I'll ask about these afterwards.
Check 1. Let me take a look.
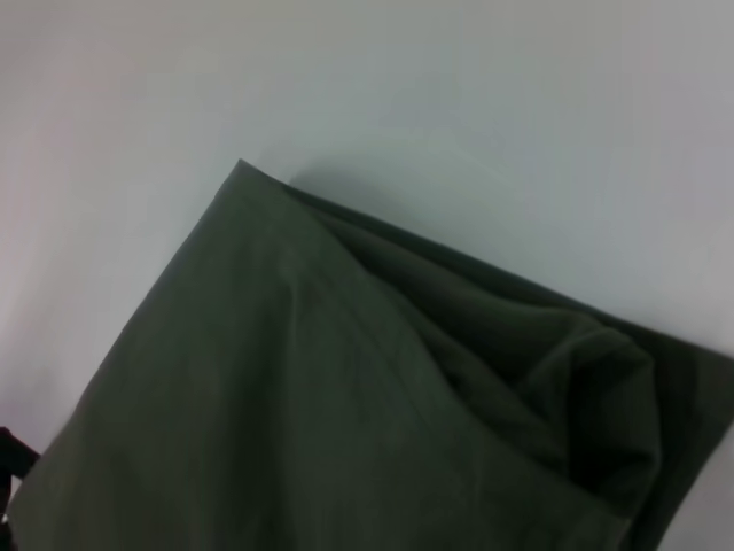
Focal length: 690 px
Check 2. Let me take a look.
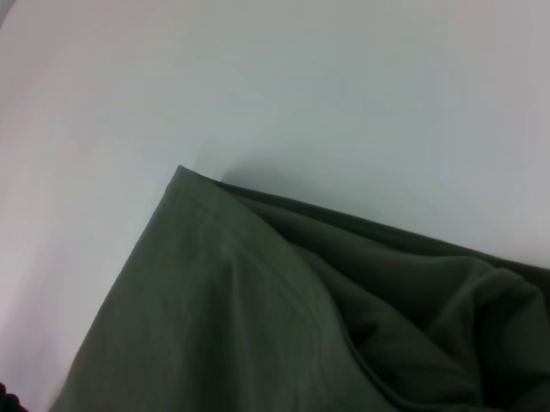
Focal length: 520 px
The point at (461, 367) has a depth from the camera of 21 centimetres.
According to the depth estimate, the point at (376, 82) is 30 centimetres from the camera.
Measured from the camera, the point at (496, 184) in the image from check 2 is 24 centimetres away.
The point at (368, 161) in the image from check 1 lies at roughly 34 centimetres from the camera.
